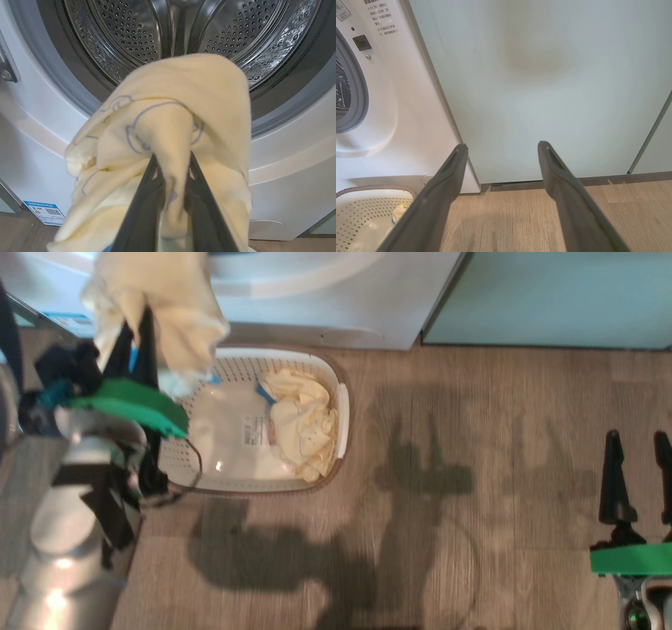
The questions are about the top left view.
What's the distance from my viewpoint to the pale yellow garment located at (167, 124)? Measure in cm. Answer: 8.8 cm or so.
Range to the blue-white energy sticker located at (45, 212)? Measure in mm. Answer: I'd say 421 mm.
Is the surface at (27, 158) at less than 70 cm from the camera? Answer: Yep
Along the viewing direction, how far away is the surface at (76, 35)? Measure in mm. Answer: The surface at (76, 35) sits about 231 mm away.
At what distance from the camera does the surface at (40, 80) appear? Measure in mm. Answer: 223 mm, roughly.
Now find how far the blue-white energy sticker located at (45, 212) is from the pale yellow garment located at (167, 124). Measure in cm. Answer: About 45.9 cm.
